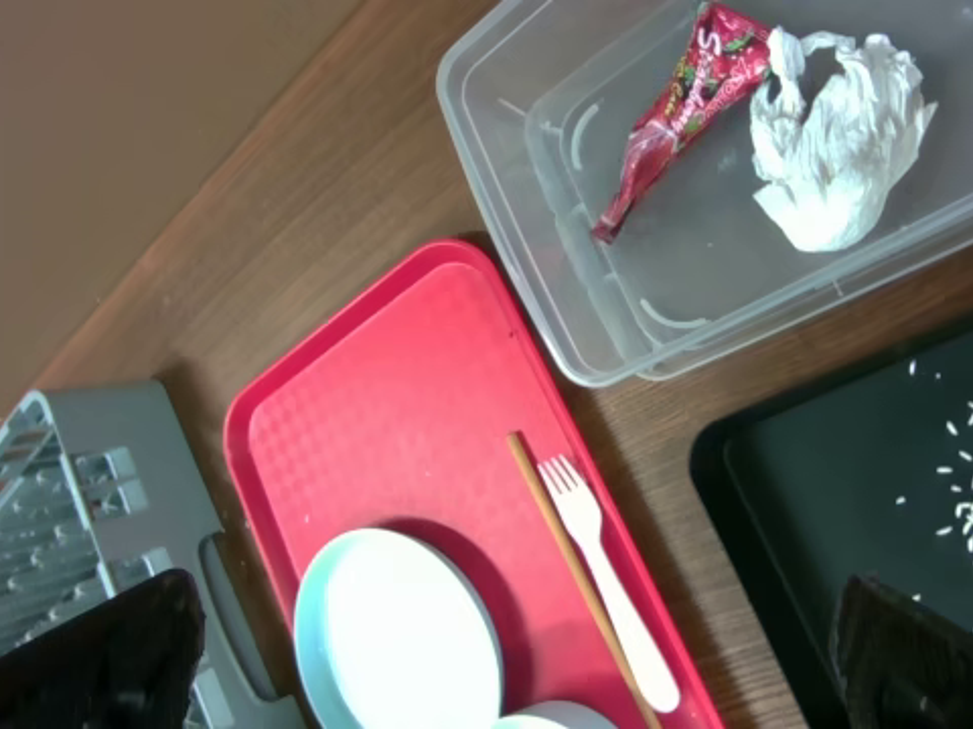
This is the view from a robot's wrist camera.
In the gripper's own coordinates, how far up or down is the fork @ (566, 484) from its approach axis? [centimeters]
It's 16.6 cm down in the gripper's frame.
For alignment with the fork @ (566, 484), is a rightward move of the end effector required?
yes
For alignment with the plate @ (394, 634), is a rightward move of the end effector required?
no
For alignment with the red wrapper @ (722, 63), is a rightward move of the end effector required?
yes
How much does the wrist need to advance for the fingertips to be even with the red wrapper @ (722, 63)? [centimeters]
Estimated 30.6 cm.
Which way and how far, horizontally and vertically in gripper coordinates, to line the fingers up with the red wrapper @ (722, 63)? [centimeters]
It's 10.6 cm right and 7.2 cm up.
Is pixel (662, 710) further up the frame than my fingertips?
No.
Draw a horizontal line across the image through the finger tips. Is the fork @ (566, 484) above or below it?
The fork @ (566, 484) appears above the finger tips in the image.
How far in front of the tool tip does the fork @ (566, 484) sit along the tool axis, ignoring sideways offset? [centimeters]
Something like 26.7 cm.
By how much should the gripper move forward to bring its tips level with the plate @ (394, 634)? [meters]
0.284 m forward.
